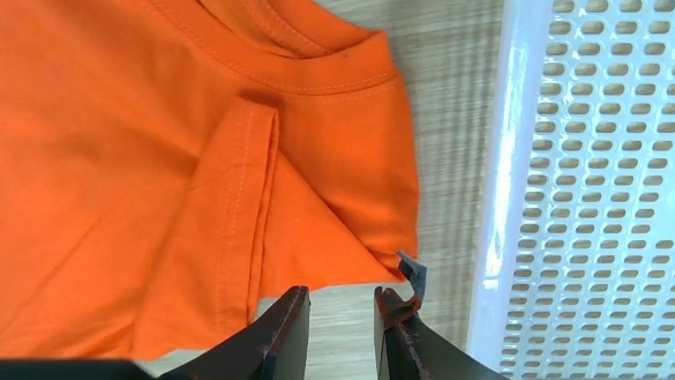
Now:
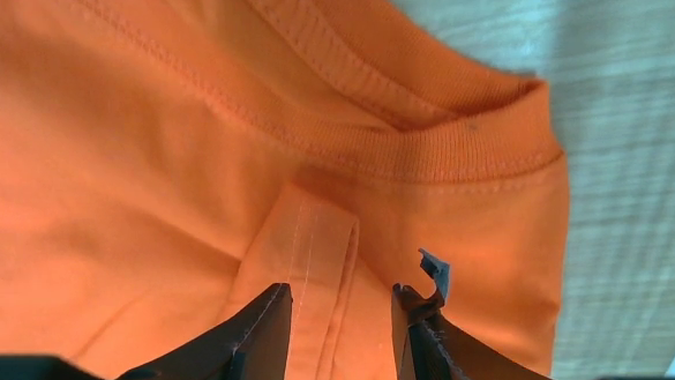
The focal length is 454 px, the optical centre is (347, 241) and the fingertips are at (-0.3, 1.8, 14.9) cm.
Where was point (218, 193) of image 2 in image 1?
[188, 106]
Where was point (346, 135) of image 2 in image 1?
[269, 62]
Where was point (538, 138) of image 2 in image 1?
[383, 63]
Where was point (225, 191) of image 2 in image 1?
[192, 104]
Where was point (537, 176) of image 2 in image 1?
[385, 86]
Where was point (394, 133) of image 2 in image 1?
[298, 60]
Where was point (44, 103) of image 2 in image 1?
[84, 31]
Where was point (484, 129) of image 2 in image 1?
[351, 57]
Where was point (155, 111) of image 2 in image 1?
[153, 46]
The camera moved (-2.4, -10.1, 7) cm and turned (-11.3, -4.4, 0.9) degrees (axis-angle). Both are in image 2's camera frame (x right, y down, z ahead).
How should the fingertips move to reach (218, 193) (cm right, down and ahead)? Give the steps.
In image 1: (188, 106)
Lens distortion: small
Without the rotation = (188, 106) rotated by (11.3, 4.4, -0.9) degrees = (212, 8)
Shift in y = 8 - 193 = -185 px
Pixels from centre = 8 - 241 = -233 px
Depth = (focal length × move down - pixels from centre × move ahead) / shift = (454 × (-10.1) - (-233) × 7) / (-185) = (-4585.4 - (-1631)) / (-185) = -2954.4 / (-185) = 16.0 cm
Right of the camera = (x - centre x) × depth / focal length = (218 - 347) × 16.0 / 454 = -4.5 cm
Down from the camera = (y - centre y) × depth / focal length = (193 - 241) × 16.0 / 454 = -1.7 cm
From the fingertips = (right, down, depth) - fingertips = (-4.5, -1.7, 16.0) - (-0.3, 1.8, 14.9) = (-4.2, -3.5, 1.1) cm
Between the fingers? no
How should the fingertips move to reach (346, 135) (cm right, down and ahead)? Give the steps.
In image 1: (269, 62)
Lens distortion: small
Without the rotation = (269, 62) rotated by (11.3, 4.4, -0.9) degrees = (294, -48)
Shift in y = -48 - 135 = -183 px
Pixels from centre = -48 - 241 = -289 px
Depth = (focal length × move down - pixels from centre × move ahead) / shift = (454 × (-10.1) - (-289) × 7) / (-183) = (-4585.4 - (-2023)) / (-183) = -2562.4 / (-183) = 14.0 cm
Right of the camera = (x - centre x) × depth / focal length = (346 - 347) × 14.0 / 454 = 0.0 cm
Down from the camera = (y - centre y) × depth / focal length = (135 - 241) × 14.0 / 454 = -3.3 cm
From the fingertips = (right, down, depth) - fingertips = (0.0, -3.3, 14.0) - (-0.3, 1.8, 14.9) = (0.3, -5.1, -0.9) cm
Between the fingers? no
